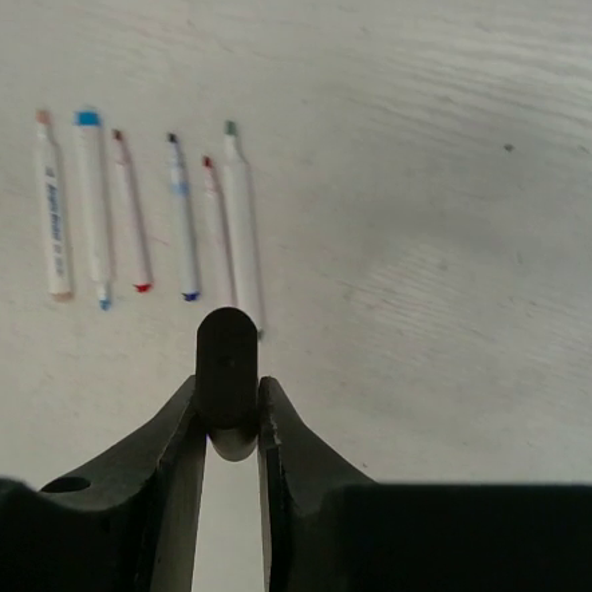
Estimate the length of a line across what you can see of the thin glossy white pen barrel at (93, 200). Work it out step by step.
Physical size ≈ 11.2 cm
Edges: (87, 110), (102, 309)
Size in pixels = √((102 - 87)² + (309 - 110)²) = 200 px
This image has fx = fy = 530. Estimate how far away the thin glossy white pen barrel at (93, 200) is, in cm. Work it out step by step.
Distance = focal length · physical size / size in pixels = 530 · 11.2 / 200 = 29.7 cm
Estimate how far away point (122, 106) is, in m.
0.274
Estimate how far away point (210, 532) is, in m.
0.359
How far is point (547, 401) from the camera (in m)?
0.239
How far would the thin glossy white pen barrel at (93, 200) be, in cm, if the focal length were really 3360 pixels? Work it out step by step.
Distance = focal length · physical size / size in pixels = 3360 · 11.2 / 200 = 188.2 cm
